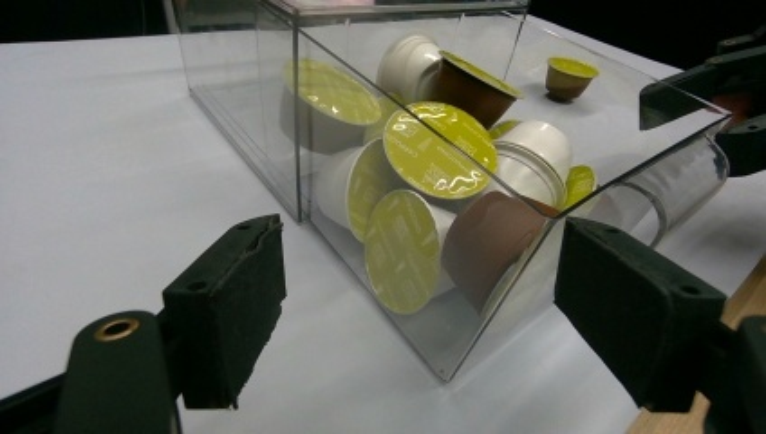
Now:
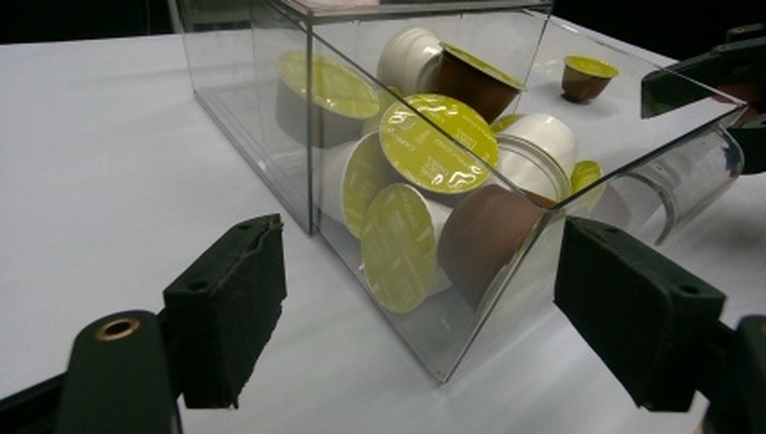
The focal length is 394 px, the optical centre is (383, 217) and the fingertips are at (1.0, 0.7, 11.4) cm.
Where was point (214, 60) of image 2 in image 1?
[208, 59]
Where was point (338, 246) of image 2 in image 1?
[339, 247]
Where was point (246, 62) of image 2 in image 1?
[240, 62]
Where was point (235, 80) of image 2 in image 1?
[229, 78]
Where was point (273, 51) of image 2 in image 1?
[267, 51]
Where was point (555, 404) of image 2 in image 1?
[553, 399]
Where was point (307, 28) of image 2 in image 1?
[294, 25]
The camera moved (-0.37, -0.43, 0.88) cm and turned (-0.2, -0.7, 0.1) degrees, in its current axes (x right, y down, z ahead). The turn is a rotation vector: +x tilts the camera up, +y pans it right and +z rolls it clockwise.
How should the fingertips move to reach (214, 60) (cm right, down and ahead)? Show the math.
Match in image 1: (208, 59)
Lens distortion: small
Corrected for the turn = (208, 59) rotated by (0.2, 0.7, -0.1) degrees = (213, 59)
Parallax in x = 213 - 214 = -1 px, too small to triangulate
Depth: about 24.2 cm
Right of the camera = (x - centre x) * depth / focal length = (214 - 383) * 24.2 / 394 = -10.4 cm
Down from the camera = (y - centre y) * depth / focal length = (60 - 217) * 24.2 / 394 = -9.6 cm
From the fingertips = (right, down, depth) - fingertips = (-10.4, -9.6, 24.2) - (1.0, 0.7, 11.4) = (-11.4, -10.3, 12.8) cm
Between the fingers? no
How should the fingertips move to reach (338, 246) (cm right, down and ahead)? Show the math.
Match in image 1: (339, 247)
Lens distortion: small
Corrected for the turn = (339, 247) rotated by (0.2, 0.7, -0.1) degrees = (344, 246)
Parallax in x = 344 - 338 = 6 px, too small to triangulate
Depth: about 19.2 cm
Right of the camera = (x - centre x) * depth / focal length = (338 - 383) * 19.2 / 394 = -2.2 cm
Down from the camera = (y - centre y) * depth / focal length = (246 - 217) * 19.2 / 394 = 1.4 cm
From the fingertips = (right, down, depth) - fingertips = (-2.2, 1.4, 19.2) - (1.0, 0.7, 11.4) = (-3.2, 0.7, 7.8) cm
Between the fingers? no
